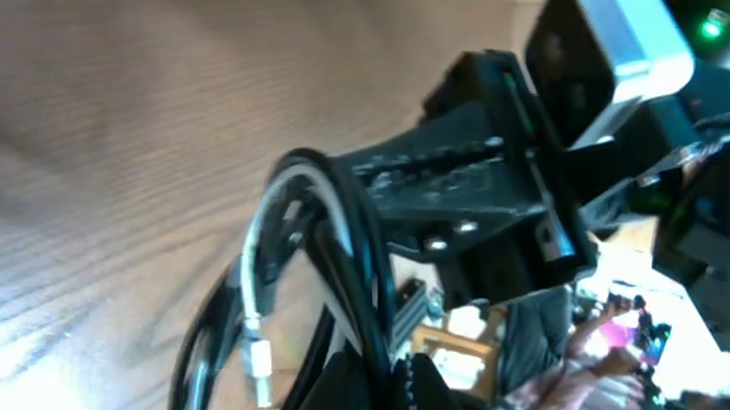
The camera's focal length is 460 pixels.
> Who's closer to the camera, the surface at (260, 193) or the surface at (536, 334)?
The surface at (260, 193)
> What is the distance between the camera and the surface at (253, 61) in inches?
Around 12.6 inches
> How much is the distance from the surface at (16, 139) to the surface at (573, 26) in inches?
Around 9.1 inches
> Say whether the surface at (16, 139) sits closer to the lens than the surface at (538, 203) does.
No
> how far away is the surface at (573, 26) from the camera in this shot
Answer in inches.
Around 5.1 inches
